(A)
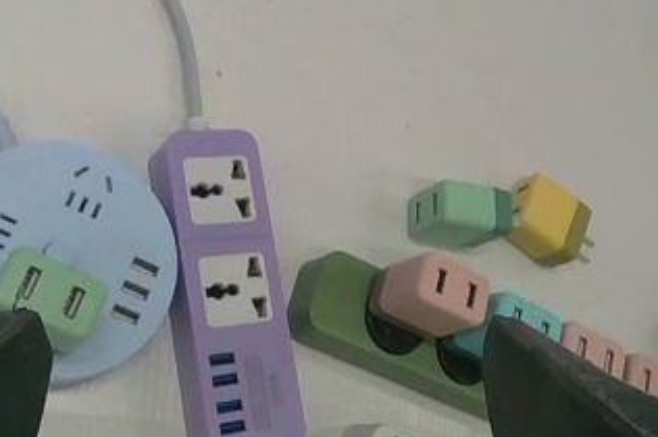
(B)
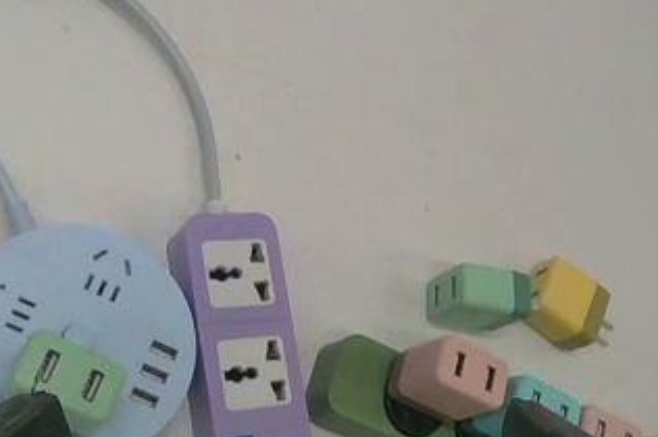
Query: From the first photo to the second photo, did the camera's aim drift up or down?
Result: Up.
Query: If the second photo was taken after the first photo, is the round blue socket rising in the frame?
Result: No.
